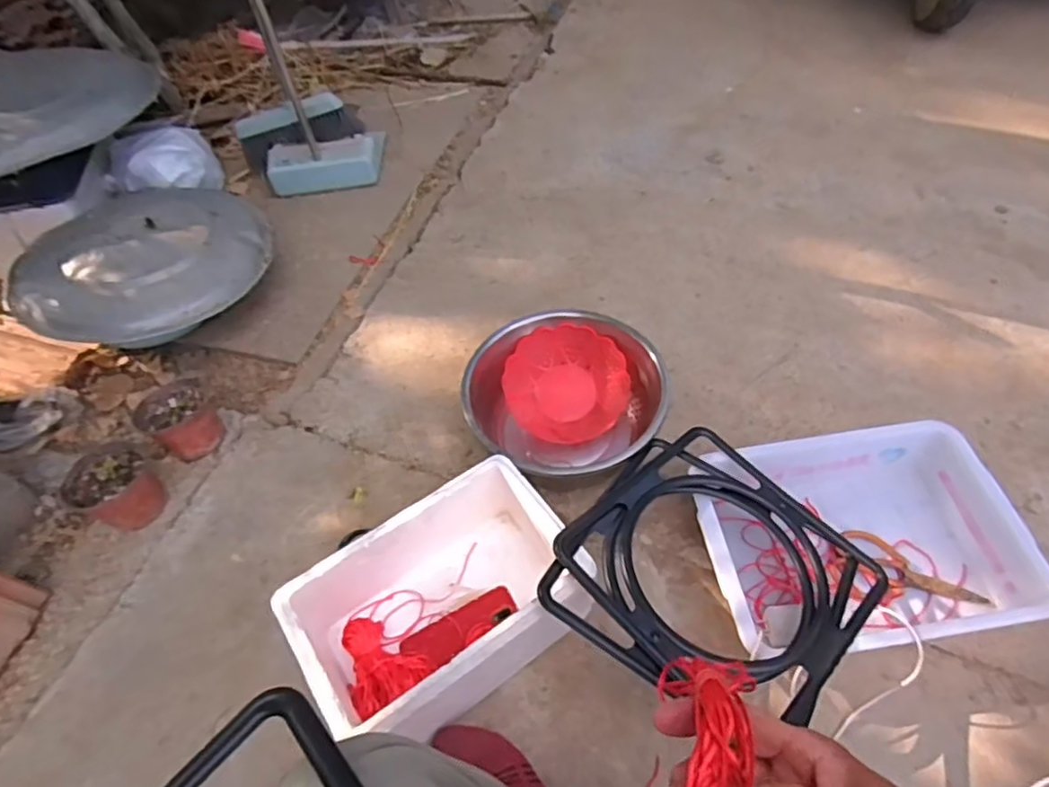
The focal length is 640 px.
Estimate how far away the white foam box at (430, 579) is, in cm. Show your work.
Edge pixels: (307, 684), (564, 523)
True span ≈ 38.9 cm
Span in the image = √((564 - 307)² + (684 - 523)²) = 303 px
Depth = focal length × true span / span in the image = 640 × 38.9 / 303 = 82.2 cm
